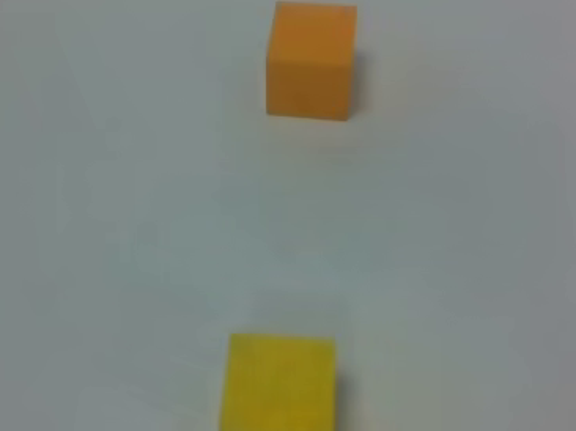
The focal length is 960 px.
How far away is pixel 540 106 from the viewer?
45.2 cm

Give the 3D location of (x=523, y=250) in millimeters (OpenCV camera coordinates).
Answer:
(96, 15, 405)

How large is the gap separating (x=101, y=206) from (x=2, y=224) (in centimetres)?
4.3

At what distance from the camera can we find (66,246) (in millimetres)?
399

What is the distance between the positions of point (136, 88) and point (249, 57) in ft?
0.189

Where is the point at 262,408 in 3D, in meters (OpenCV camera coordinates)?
(-0.009, 0.063, 0.314)

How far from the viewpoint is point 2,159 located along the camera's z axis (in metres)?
0.425

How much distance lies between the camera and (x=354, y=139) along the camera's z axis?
0.436 meters

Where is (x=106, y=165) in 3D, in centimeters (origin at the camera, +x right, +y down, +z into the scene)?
(-8.2, -2.2, 42.7)

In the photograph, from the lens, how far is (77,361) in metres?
0.368

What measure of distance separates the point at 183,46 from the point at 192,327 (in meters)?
0.158

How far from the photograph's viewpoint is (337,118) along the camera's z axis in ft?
1.429

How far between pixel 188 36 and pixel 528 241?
0.626ft

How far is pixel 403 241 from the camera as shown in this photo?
0.406 meters

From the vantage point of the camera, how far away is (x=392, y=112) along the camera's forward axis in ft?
1.459

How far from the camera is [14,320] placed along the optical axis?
1.236 feet

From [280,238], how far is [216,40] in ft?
0.400

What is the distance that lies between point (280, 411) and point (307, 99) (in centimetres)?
16.2
